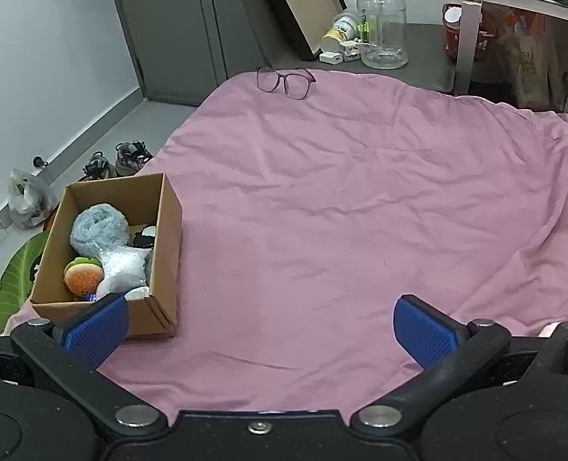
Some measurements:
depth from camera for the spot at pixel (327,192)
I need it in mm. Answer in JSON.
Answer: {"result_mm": 610}
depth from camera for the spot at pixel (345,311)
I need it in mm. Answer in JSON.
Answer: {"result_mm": 466}
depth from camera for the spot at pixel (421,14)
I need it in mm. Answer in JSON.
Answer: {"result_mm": 1107}
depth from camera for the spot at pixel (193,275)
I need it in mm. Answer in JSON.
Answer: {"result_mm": 539}
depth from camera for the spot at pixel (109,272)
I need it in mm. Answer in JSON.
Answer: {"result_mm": 476}
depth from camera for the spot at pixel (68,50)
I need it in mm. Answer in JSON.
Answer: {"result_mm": 1396}
